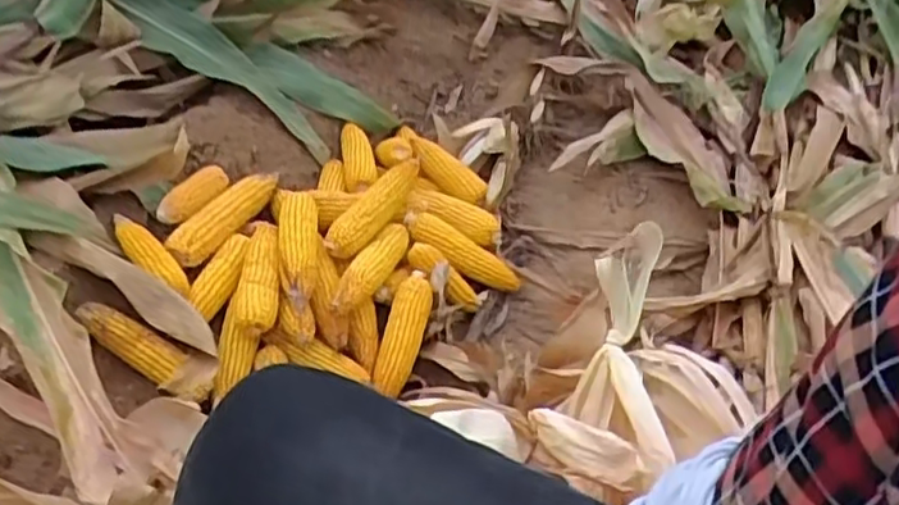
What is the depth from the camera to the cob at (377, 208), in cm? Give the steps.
Edge pixels: (329, 252), (419, 164)
Physical span across the line of sight ~ 18.7 cm
Span in pixels = sqrt((419 - 329)**2 + (252 - 164)**2) = 126 px
Focal length ~ 800 px
Distance = focal length * physical span / span in pixels = 800 * 18.7 / 126 = 118.7 cm
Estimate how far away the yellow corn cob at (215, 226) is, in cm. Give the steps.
Edge pixels: (177, 260), (276, 173)
Physical span across the line of sight ~ 19.3 cm
Span in pixels = sqrt((276 - 177)**2 + (260 - 173)**2) = 132 px
Distance = focal length * physical span / span in pixels = 800 * 19.3 / 132 = 117.0 cm
